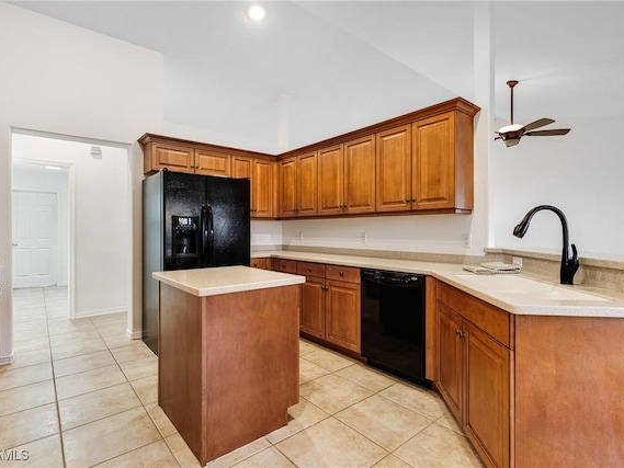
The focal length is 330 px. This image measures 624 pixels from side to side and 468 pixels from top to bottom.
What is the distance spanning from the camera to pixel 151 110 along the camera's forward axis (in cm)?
366

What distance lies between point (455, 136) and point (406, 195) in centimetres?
64

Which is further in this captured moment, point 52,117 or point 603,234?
point 603,234

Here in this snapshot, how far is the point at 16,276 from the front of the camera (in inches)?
263

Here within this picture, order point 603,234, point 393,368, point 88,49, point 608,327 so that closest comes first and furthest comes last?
1. point 608,327
2. point 393,368
3. point 88,49
4. point 603,234

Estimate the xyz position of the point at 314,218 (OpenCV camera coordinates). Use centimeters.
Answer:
(2, -19, 419)

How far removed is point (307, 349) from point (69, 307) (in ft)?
11.3

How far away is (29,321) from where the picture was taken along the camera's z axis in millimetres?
4247

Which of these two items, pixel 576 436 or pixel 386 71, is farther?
pixel 386 71

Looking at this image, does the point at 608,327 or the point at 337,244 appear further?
the point at 337,244

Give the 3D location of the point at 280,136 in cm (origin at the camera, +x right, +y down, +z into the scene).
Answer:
(-47, -143, 483)

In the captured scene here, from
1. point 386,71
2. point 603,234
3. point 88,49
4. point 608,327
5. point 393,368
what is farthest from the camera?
point 603,234

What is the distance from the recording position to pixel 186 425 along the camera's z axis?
71.8 inches

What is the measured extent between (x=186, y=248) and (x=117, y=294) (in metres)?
2.35

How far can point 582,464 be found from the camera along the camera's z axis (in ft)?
4.32

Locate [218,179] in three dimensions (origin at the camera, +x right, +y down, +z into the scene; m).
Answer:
(-0.98, -0.57, 3.42)

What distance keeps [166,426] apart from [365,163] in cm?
279

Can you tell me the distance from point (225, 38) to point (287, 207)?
2.08 meters

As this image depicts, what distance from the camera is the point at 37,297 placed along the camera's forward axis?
5797mm

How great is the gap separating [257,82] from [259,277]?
3.24 metres

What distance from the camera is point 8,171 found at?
9.36ft

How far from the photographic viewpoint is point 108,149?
15.4 ft

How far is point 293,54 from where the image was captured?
3617 mm
